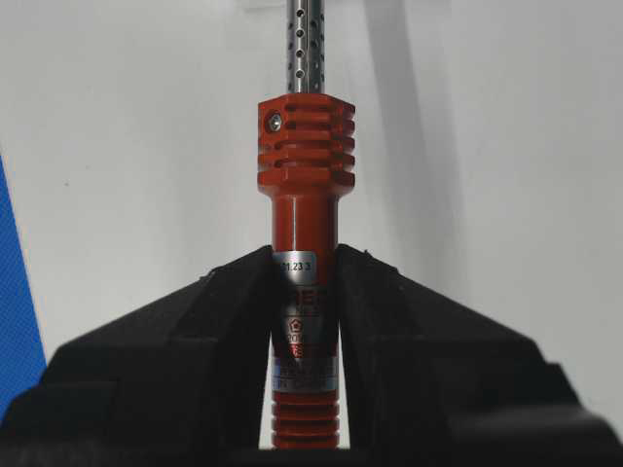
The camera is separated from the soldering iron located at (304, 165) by 152 mm.
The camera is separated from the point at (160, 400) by 73 mm.
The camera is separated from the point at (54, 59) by 203 mm.
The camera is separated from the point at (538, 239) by 215 mm.
